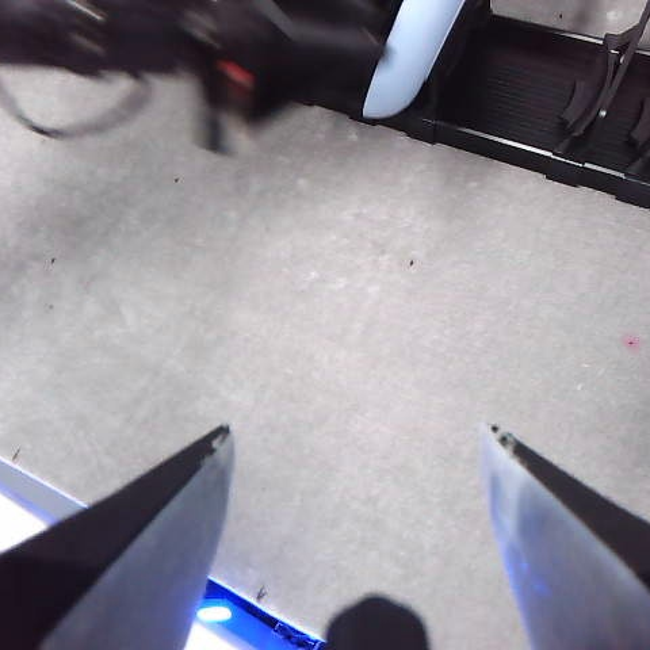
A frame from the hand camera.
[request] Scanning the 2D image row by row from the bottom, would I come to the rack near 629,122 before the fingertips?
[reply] no
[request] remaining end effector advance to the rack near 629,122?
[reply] 35.3 cm
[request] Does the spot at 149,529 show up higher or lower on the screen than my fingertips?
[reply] lower
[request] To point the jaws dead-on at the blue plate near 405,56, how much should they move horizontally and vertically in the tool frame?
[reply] right by 2.3 cm / up by 8.9 cm
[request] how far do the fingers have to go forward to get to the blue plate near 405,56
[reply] 28.7 cm
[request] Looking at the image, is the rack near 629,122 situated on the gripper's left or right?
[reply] right
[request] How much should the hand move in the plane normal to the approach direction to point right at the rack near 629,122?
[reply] right by 19.0 cm / up by 4.7 cm
